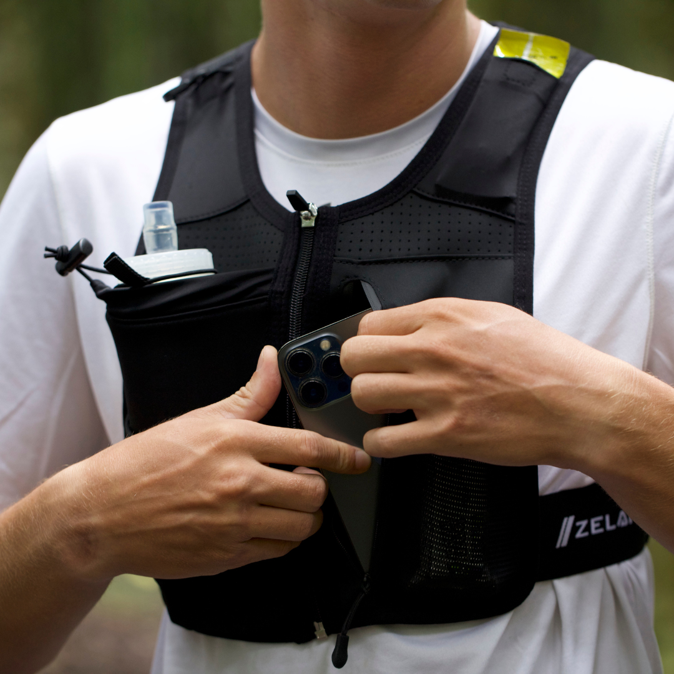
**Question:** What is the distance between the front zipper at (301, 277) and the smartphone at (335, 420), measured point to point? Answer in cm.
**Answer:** The Euclidean distance from the front zipper at (301, 277) to the smartphone at (335, 420) measures 8.5 centimeters.

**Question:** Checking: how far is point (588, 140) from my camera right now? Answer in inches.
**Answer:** Point (588, 140) sits 20.8 inches from the camera.

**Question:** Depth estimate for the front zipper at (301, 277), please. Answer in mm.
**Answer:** The front zipper at (301, 277) sits 516 millimeters from the camera.

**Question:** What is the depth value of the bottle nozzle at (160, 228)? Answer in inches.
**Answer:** From the viewpoint of this photo, the bottle nozzle at (160, 228) is 21.4 inches away.

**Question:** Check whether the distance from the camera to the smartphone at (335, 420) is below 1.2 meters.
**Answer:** yes

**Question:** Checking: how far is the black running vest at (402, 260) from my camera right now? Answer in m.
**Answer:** The distance between the lens and the black running vest at (402, 260) is 0.513 meters.

